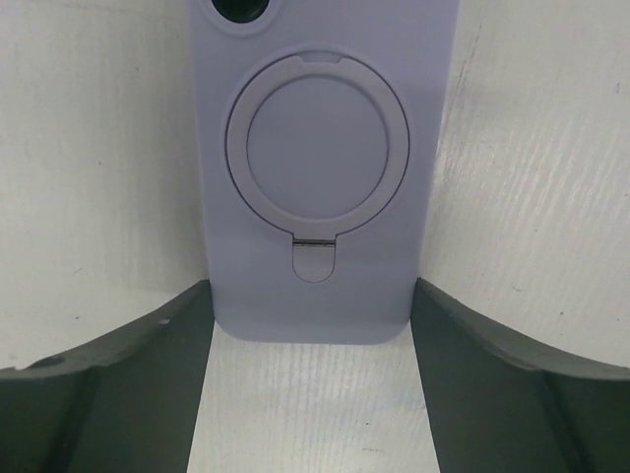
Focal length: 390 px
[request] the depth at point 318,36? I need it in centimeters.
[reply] Approximately 10.5 centimeters.
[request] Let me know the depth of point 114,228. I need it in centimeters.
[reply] Approximately 14.0 centimeters.
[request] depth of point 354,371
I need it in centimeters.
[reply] Approximately 16.9 centimeters.
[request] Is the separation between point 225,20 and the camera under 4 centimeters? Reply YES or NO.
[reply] NO.
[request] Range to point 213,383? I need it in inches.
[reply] Approximately 6.8 inches.
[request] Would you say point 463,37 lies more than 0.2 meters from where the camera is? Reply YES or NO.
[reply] NO.
